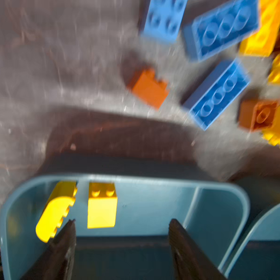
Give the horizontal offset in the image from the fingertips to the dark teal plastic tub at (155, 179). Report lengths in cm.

3.0cm right

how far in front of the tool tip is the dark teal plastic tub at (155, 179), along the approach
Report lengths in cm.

4.5cm

